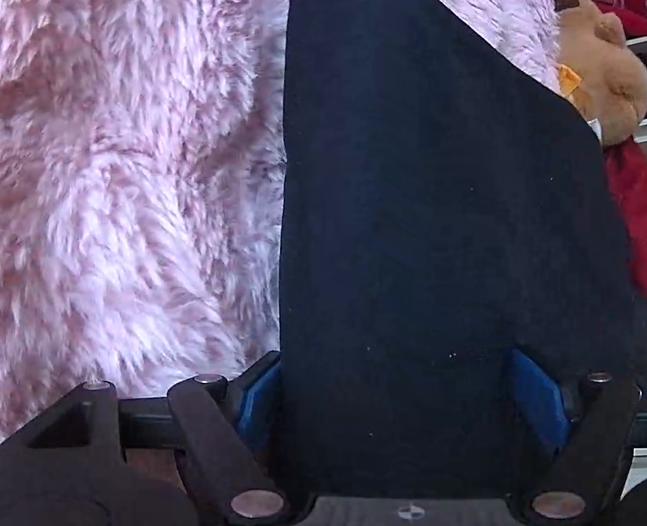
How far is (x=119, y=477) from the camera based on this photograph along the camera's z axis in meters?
0.069

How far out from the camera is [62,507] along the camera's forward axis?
0.062 meters

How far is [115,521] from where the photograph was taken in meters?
0.061

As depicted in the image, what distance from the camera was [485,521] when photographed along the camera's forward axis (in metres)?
0.059

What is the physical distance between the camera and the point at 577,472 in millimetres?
63

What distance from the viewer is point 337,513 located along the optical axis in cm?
6.5
